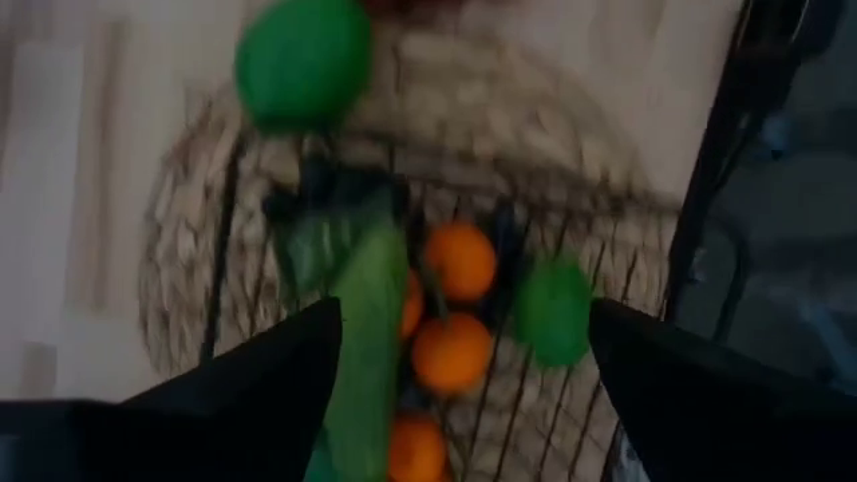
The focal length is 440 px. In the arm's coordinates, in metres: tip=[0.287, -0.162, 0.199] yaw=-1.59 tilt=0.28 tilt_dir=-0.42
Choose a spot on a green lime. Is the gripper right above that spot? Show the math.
Green lime: pixel (555, 293)
Going straight down, the gripper lands at: (424, 257)
Gap right in the picture ≈ 0.077 m
Gap up in the picture ≈ -0.023 m
Picture right, in the arm's axes = (cos(yaw), sin(yaw)) = (cos(-1.59), sin(-1.59)) = (-0.019, -1.000)
Picture up, in the arm's axes = (-sin(yaw), cos(yaw)) = (1.000, -0.019)
Move = gap right × picture right + gap up × picture up = 0.077 × (-0.019, -1.000) + (-0.023) × (1.000, -0.019) = (-0.024, -0.077) m
New position = tip + move = (0.287, -0.162) + (-0.024, -0.077) = (0.263, -0.239) m
Distance to move = √((-0.024)² + (-0.077)²) = 0.081 m
Lined up (within 0.02 m)? 0.081 ≥ 0.02, so no
